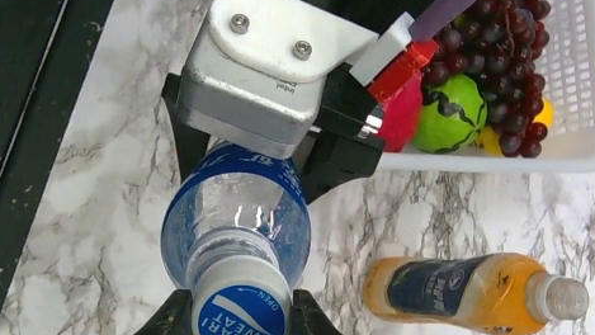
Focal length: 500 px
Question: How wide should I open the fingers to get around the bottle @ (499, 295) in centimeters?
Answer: ~5.5 centimetres

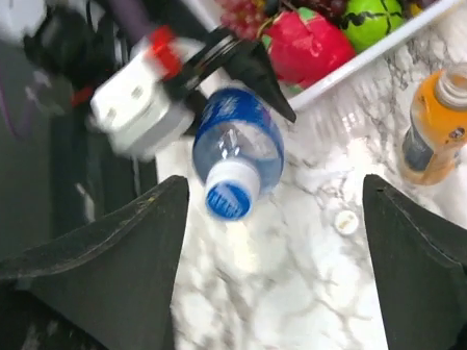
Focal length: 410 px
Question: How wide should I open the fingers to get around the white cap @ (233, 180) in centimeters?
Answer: ~3.0 centimetres

